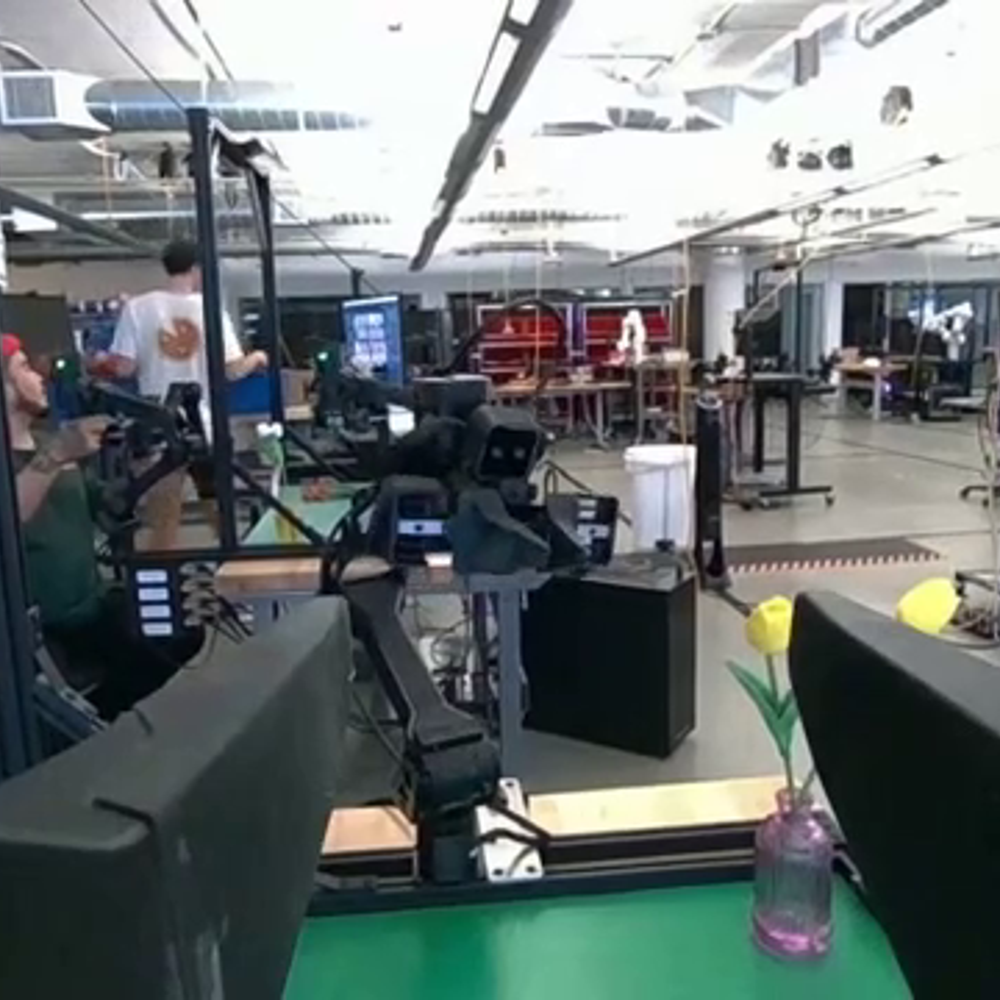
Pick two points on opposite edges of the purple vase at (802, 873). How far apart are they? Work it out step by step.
Real span ≈ 5.9 cm
Edge pixels: (756, 873), (831, 873)
Apparent span = 831 - 756 = 75 px
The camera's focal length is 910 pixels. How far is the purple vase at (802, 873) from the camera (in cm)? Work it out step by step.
Distance from the camera = focal length * real span / apparent span = 910 * 5.9 / 75 = 71.6 cm
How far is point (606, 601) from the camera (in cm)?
290.2
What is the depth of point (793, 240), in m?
5.127
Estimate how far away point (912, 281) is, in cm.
509.7
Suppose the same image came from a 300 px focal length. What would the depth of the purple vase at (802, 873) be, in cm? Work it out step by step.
Distance from the camera = focal length * real span / apparent span = 300 * 5.9 / 75 = 23.6 cm
